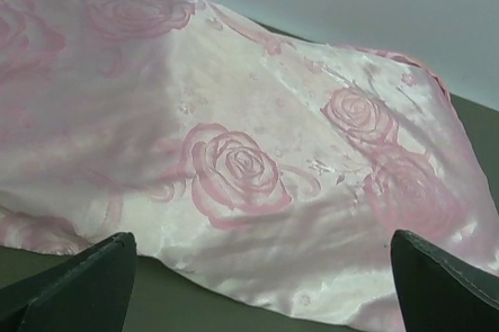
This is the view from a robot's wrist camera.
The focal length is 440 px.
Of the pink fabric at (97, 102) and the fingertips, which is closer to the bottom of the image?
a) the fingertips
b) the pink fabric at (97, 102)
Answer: a
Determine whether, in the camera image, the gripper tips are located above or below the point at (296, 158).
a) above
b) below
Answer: b
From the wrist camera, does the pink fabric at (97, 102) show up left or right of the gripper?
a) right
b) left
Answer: b
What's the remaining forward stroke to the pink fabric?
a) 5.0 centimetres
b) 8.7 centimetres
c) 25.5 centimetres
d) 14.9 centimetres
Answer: c
